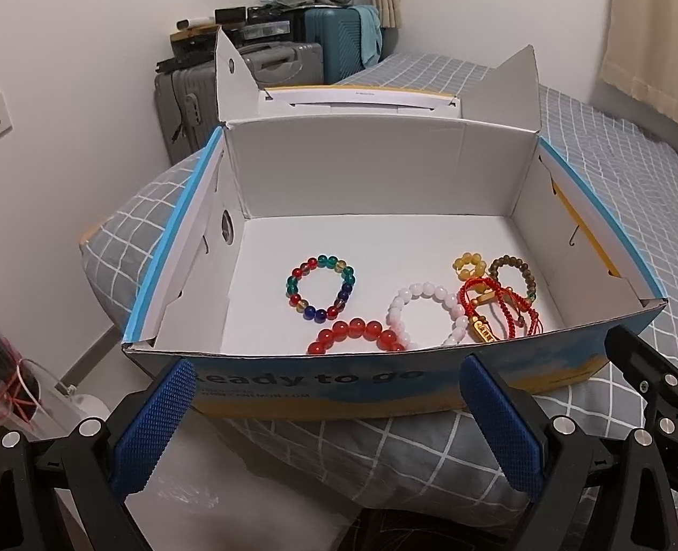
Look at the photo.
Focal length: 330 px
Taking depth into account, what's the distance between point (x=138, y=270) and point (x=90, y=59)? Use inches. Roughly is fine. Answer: Roughly 24in in a straight line.
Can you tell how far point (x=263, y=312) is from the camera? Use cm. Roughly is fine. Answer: Depth: 28cm.
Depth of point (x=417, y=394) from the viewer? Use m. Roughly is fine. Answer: 0.18m, roughly.
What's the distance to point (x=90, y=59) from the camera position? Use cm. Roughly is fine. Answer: Estimated at 47cm.
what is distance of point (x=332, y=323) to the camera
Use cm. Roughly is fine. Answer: Close to 28cm.
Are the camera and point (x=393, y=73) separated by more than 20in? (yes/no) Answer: Yes.
